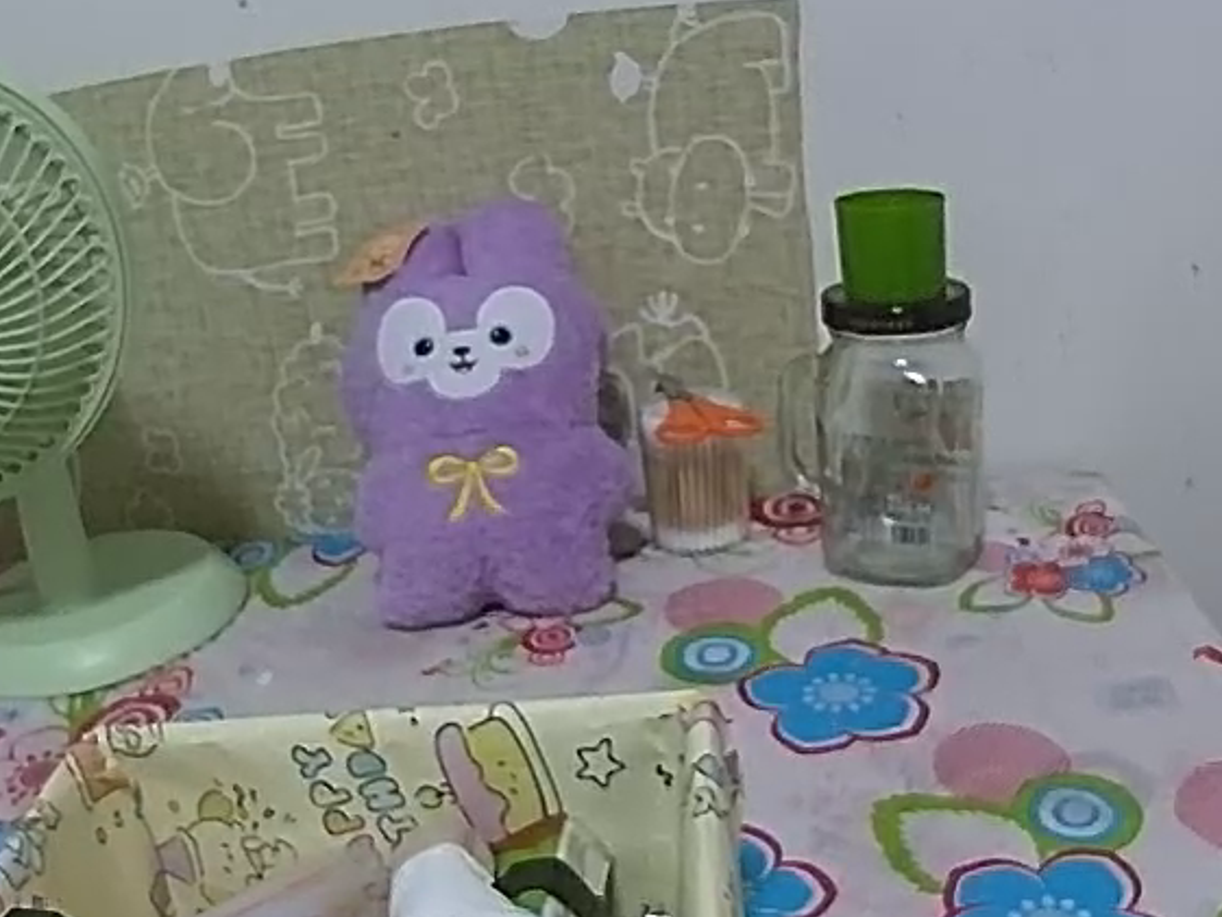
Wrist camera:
Prompt: If I'm looking through this camera, how far away is the purple plush toy at (x=497, y=480) in centimeters?
Response: Around 63.9 centimetres.

Prompt: Is the purple plush toy at (x=497, y=480)'s width under 9.2 centimetres? Reply YES or NO.
Response: NO.

Prompt: The purple plush toy at (x=497, y=480) to the green cap at (x=896, y=245), how far in centimeters?
Response: Around 21.8 centimetres.

Prompt: How much distance separates the camera from the green cap at (x=896, y=245) in centimeters?
Response: Around 59.5 centimetres.

